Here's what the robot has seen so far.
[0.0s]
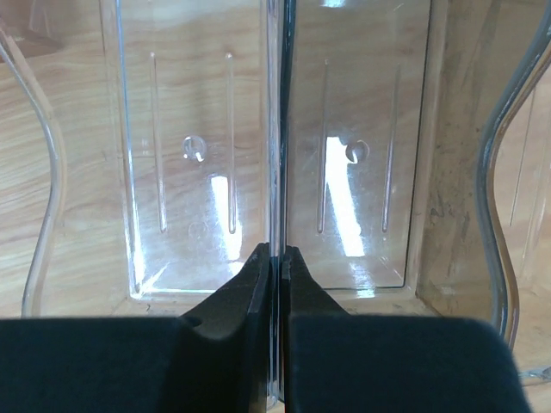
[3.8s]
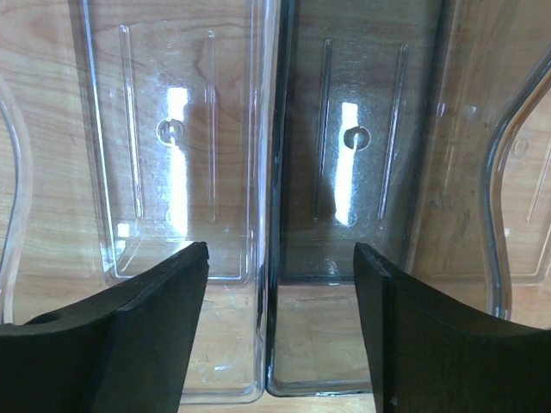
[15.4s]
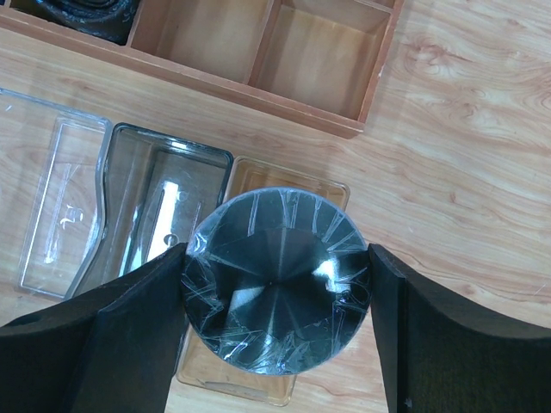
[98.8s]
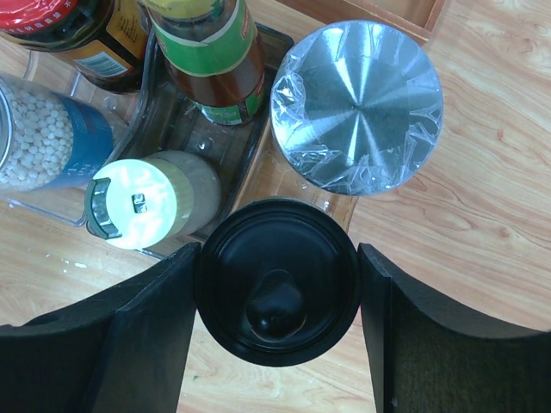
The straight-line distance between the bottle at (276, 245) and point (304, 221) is 1.3 centimetres.
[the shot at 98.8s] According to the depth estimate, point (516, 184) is 30.3 centimetres from the camera.
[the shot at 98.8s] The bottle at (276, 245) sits 13.3 centimetres from the camera.
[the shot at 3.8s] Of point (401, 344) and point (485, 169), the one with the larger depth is point (485, 169).
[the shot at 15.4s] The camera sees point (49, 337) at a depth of 6.3 centimetres.
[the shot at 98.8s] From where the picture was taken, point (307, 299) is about 13.2 centimetres away.
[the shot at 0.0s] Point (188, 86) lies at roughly 24.9 centimetres from the camera.
